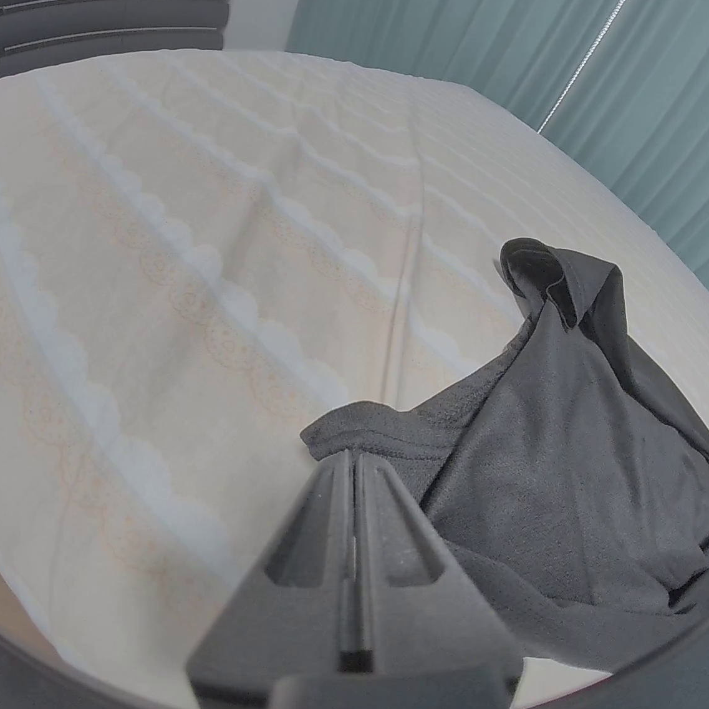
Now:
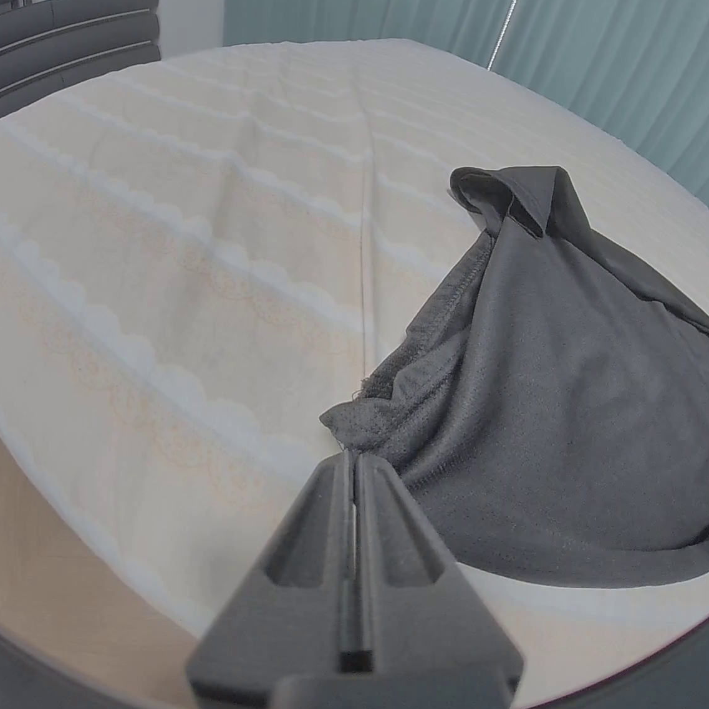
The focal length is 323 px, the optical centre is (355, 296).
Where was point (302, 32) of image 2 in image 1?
[365, 56]
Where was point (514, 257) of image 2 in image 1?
[557, 373]
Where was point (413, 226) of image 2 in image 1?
[452, 308]
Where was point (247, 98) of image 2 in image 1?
[298, 113]
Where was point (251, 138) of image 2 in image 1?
[292, 161]
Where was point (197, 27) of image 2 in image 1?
[264, 26]
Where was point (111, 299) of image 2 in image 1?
[85, 329]
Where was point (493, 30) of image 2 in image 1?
[552, 95]
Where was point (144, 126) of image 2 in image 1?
[179, 117]
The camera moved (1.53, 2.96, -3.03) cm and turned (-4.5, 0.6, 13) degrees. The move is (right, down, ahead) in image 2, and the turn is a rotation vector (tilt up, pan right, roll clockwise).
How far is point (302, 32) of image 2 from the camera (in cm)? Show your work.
Match in image 1: (365, 56)
Lens distortion: too large to triangulate
Estimated depth ≈ 148.1 cm
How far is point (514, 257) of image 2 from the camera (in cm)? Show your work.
Match in image 1: (557, 373)
Lens distortion: too large to triangulate
Estimated depth ≈ 19.5 cm
